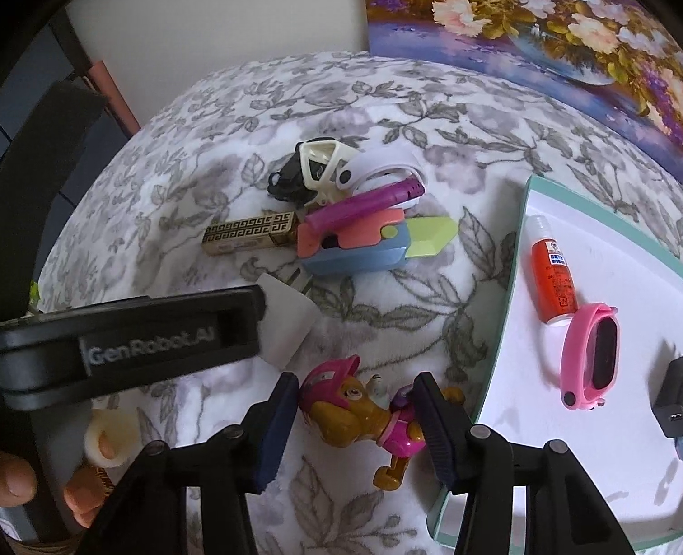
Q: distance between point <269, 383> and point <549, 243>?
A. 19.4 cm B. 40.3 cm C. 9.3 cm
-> A
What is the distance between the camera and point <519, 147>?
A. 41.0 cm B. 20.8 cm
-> B
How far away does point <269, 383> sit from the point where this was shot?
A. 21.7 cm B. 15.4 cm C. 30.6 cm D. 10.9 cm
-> B
